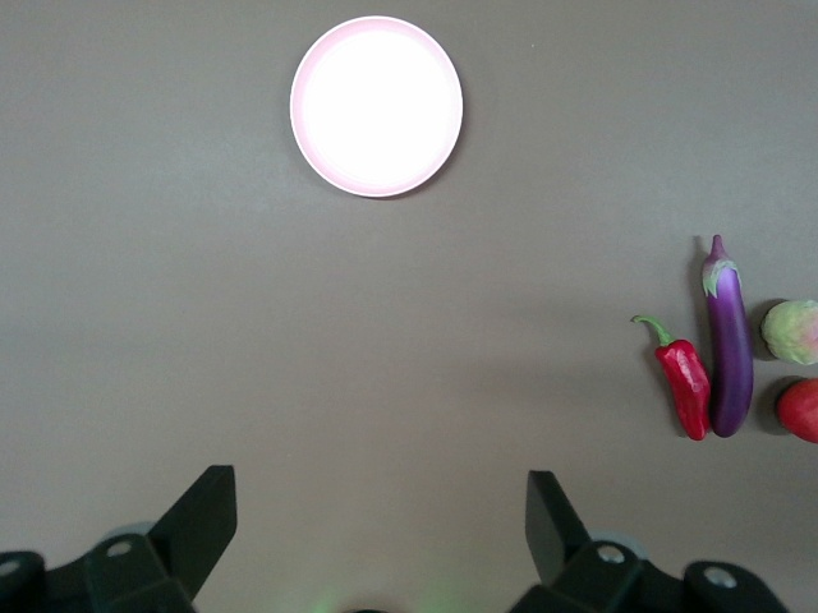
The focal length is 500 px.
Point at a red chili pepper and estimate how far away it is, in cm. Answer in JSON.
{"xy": [685, 373], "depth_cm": 59.2}
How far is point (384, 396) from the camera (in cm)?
64.6
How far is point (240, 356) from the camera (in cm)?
64.4
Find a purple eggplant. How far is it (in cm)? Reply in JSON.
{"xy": [731, 395], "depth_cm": 59.6}
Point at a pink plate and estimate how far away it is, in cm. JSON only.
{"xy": [376, 98], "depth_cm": 58.0}
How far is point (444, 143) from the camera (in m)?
0.576
